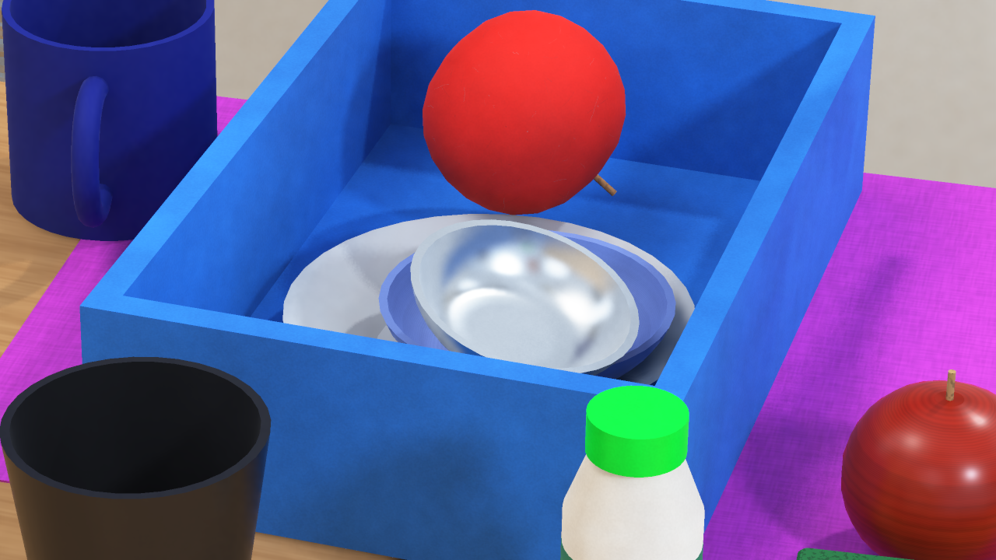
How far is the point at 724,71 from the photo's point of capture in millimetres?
1399

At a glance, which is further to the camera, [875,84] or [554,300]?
[875,84]

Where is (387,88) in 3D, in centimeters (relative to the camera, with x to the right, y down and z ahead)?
(-4.4, -7.6, 144.1)

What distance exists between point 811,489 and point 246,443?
21.7 centimetres

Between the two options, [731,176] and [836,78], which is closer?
[836,78]

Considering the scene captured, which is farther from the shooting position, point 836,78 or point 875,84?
point 875,84

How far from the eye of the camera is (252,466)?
1080 mm

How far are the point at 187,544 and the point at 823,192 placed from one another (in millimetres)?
349

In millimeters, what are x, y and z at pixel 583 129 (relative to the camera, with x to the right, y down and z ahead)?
(31, -54, 1317)

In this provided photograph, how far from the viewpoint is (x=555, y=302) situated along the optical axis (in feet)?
4.11

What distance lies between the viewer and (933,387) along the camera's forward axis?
117.4 cm

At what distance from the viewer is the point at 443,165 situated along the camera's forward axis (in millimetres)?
1334

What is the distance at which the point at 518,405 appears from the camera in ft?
3.76

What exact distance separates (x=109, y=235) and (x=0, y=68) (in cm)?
227.8

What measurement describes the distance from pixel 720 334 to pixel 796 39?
0.24 m

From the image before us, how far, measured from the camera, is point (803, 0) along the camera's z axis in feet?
7.42

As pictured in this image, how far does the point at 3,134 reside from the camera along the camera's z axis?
56.97 inches
